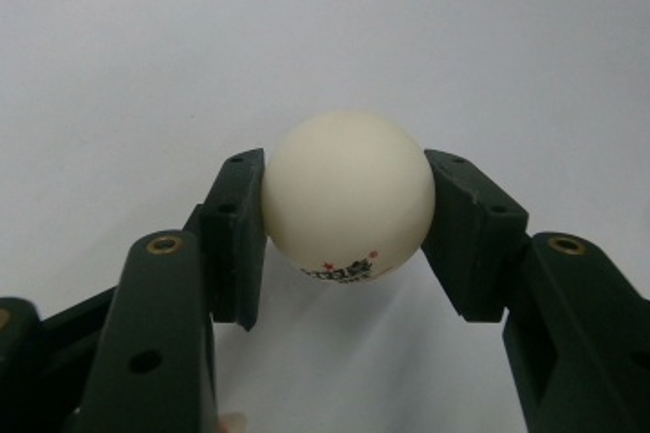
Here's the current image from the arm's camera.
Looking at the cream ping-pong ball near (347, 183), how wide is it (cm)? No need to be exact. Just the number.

4

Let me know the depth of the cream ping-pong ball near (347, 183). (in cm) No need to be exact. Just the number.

7

